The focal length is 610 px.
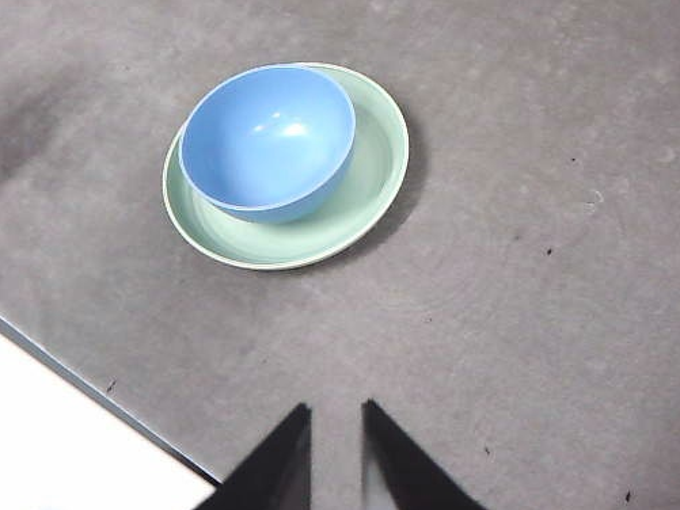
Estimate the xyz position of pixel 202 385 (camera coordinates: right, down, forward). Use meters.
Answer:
(-0.097, 0.093, 0.428)

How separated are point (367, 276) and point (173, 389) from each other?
16.1 cm

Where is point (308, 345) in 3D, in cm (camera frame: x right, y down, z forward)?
(-2.2, 6.4, 42.9)

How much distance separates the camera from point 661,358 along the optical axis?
0.387 meters

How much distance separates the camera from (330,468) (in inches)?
15.22

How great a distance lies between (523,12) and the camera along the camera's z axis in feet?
1.794

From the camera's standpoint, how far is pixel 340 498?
0.377m

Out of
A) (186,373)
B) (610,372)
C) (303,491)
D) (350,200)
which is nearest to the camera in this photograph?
(303,491)

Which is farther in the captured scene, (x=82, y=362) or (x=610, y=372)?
(x=82, y=362)

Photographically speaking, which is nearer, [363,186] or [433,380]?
[433,380]

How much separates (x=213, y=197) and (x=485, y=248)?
0.668ft

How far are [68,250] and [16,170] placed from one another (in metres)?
0.114

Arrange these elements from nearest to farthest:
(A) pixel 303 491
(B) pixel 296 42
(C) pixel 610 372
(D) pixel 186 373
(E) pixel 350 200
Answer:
(A) pixel 303 491 < (C) pixel 610 372 < (D) pixel 186 373 < (E) pixel 350 200 < (B) pixel 296 42

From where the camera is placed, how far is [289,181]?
49.2 cm

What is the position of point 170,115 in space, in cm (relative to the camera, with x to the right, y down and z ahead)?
(-15.4, -12.7, 56.2)

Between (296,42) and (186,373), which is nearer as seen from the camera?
(186,373)

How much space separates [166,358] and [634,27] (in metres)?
0.460

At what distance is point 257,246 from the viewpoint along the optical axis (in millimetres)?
469

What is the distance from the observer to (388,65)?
54.5 cm

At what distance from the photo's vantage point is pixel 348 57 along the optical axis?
1.834ft

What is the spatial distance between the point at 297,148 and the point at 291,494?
16.78 inches

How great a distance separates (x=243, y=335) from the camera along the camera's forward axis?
0.442 metres

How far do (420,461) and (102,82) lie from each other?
59.2 centimetres
